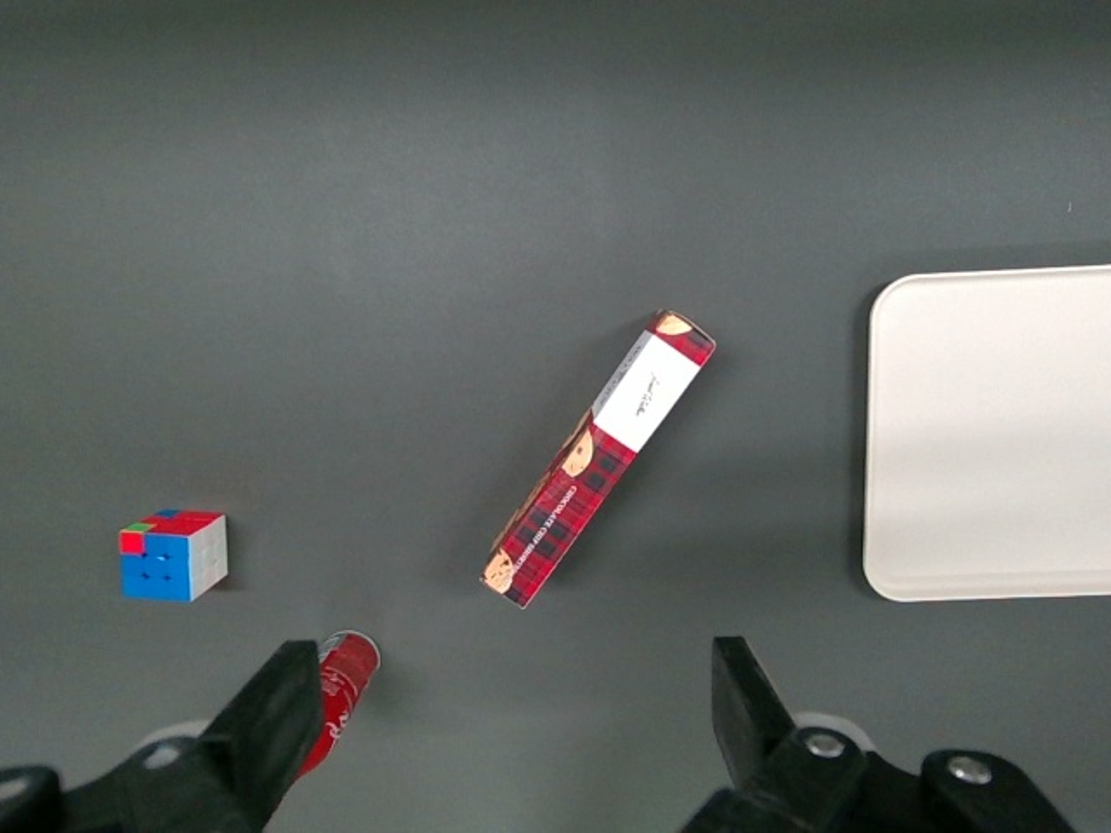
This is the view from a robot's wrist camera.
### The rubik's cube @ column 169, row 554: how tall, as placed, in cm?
5.1

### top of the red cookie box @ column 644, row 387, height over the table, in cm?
8.5

